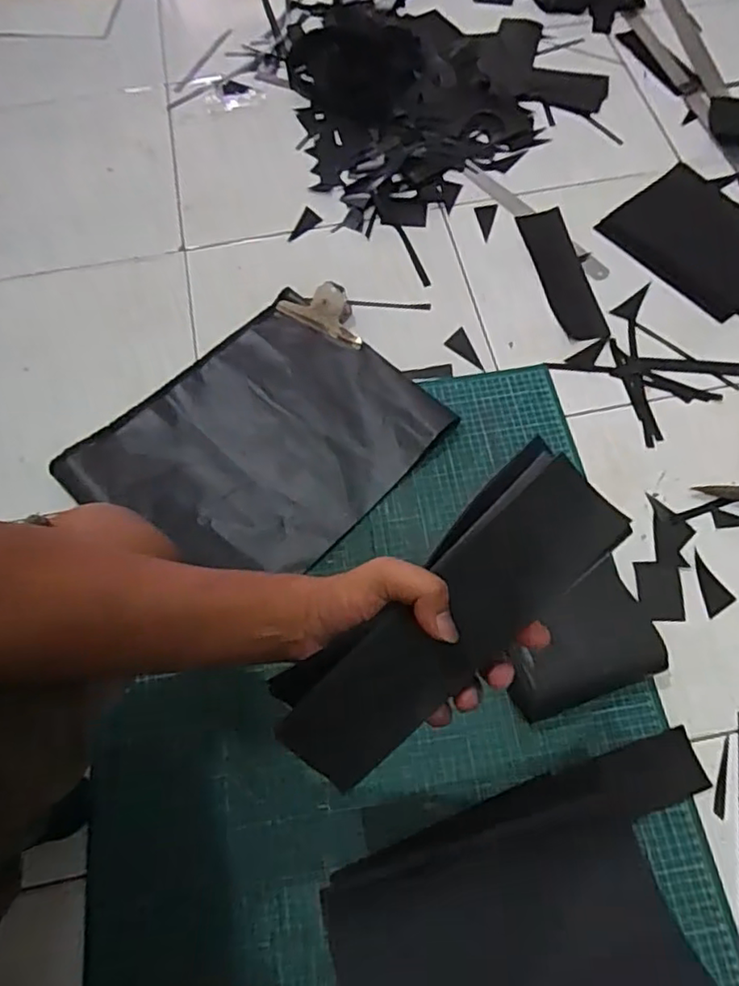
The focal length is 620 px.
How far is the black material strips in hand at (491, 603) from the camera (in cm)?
37.2
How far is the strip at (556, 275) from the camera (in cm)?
90.4
